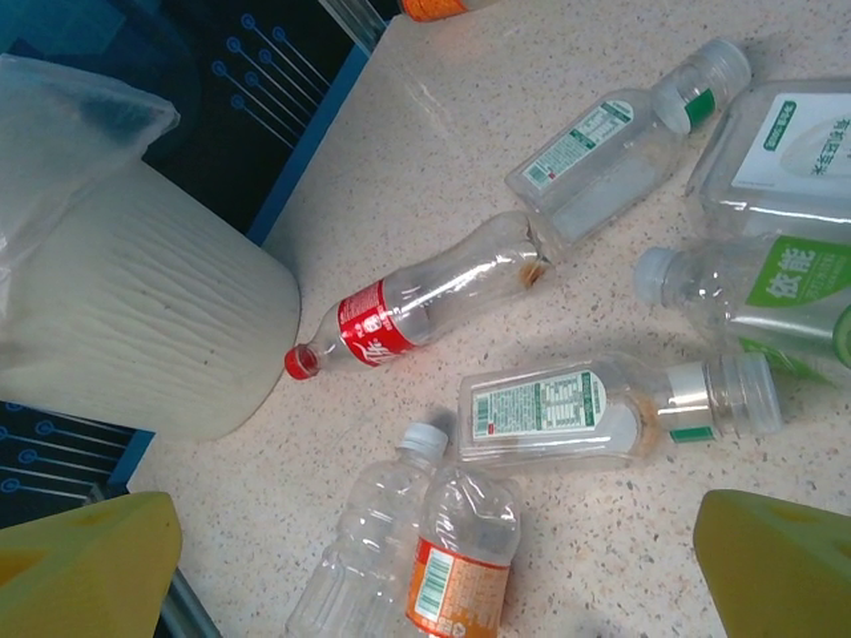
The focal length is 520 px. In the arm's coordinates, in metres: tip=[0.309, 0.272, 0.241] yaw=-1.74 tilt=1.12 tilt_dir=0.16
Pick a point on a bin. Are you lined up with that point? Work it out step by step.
Bin: pixel (146, 332)
Going straight down, the gripper lands at: (695, 596)
Error right in the image ≈ -0.332 m
Error up in the image ≈ 0.194 m
Image right, in the arm's axes = (cos(yaw), sin(yaw)) = (cos(-1.74), sin(-1.74)) = (-0.168, -0.986)
Image up, in the arm's axes = (-sin(yaw), cos(yaw)) = (0.986, -0.168)
Move = error right * image right + error up * image up = -0.332 * (-0.168, -0.986) + 0.194 * (0.986, -0.168) = (0.247, 0.295) m
Goal = tip + move = (0.309, 0.272) + (0.247, 0.295) = (0.556, 0.567) m
Distance to move = sqrt(0.247^2 + 0.295^2) = 0.385 m
Lined up (within 0.02 m)? 0.385 >= 0.02, so no
